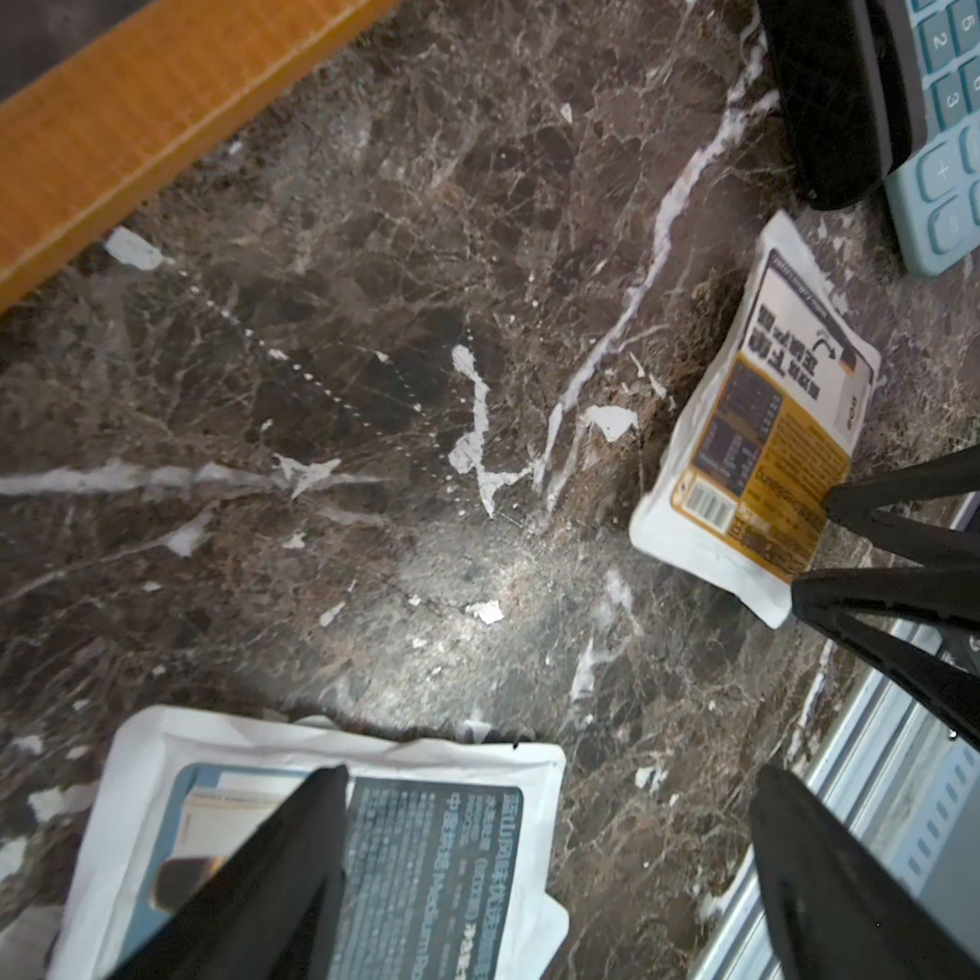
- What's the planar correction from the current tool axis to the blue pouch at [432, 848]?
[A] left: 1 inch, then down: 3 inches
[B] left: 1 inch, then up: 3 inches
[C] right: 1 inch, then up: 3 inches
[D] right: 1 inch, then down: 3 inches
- [A]
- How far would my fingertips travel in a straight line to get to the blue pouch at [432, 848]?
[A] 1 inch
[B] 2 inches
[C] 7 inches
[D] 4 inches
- [D]
